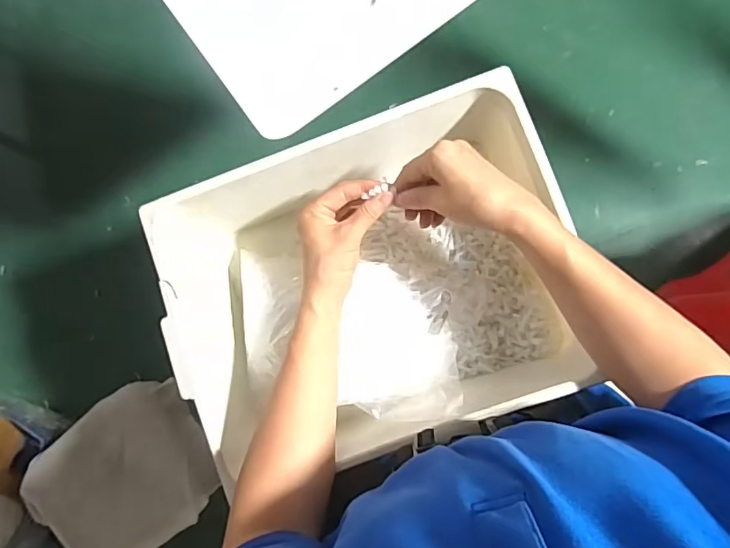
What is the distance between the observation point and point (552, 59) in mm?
1048

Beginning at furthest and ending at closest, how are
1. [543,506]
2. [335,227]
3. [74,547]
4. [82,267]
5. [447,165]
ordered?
[82,267], [74,547], [335,227], [447,165], [543,506]

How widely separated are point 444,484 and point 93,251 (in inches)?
40.09

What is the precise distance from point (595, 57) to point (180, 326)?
971 mm

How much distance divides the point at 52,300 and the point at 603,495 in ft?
3.802

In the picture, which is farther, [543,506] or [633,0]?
[633,0]

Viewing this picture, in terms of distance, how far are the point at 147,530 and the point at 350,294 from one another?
2.115 feet

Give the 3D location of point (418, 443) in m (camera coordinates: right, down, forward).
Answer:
(0.043, 0.136, 0.409)

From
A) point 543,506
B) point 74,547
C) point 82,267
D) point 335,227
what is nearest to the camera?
point 543,506

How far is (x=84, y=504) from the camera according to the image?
0.871 metres

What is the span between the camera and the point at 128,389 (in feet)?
2.877

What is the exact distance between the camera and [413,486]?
32.8 cm

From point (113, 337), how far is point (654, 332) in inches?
41.13

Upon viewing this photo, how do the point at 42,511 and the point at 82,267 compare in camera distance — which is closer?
the point at 42,511

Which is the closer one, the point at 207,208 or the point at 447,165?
the point at 447,165

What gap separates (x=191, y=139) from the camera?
1098mm

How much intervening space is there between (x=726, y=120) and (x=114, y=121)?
1226mm

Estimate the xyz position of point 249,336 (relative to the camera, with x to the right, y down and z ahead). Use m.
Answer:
(-0.116, 0.063, 0.525)

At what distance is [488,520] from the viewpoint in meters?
0.260

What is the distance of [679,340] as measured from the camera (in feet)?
1.169

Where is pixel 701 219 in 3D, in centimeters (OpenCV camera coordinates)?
(66.7, -10.8, 99.6)

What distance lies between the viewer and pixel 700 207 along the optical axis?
39.11 inches

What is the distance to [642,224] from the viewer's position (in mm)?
997
